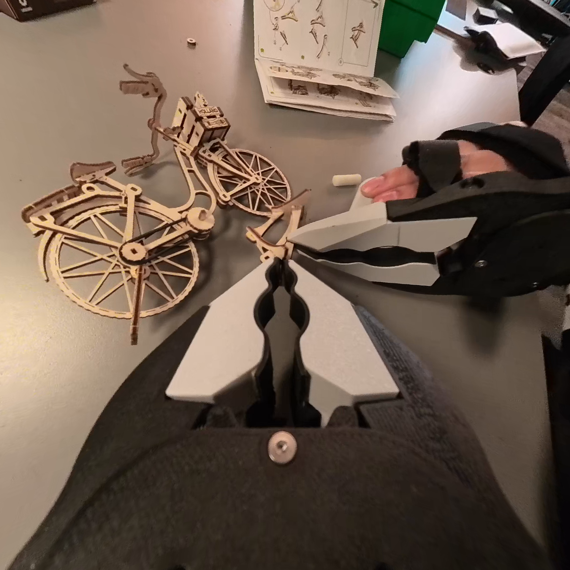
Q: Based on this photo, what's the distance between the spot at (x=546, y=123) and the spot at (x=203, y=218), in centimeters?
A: 333.4 centimeters
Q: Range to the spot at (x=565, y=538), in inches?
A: 5.6 inches
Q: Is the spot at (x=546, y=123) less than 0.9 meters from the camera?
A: no
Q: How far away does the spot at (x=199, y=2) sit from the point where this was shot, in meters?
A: 0.321 meters
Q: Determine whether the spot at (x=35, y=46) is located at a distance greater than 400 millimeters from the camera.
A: no
